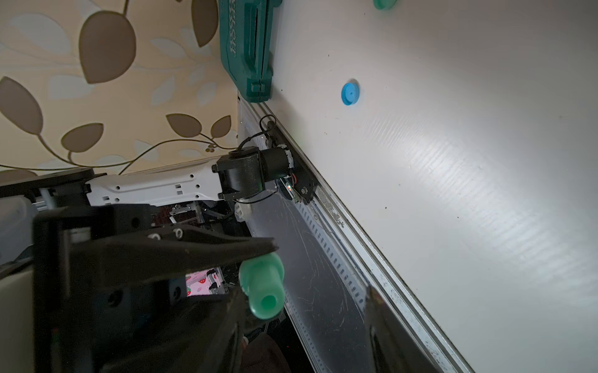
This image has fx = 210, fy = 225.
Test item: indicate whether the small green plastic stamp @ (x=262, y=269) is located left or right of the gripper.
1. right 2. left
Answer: 2.
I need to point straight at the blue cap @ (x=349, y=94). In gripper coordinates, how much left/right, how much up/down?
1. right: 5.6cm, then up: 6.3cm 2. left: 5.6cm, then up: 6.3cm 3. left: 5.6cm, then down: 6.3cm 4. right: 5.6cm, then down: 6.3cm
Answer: 1.
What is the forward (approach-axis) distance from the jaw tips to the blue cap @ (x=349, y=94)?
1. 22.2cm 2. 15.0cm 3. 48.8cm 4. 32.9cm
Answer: 1.
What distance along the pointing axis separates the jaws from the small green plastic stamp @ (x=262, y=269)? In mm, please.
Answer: 19mm
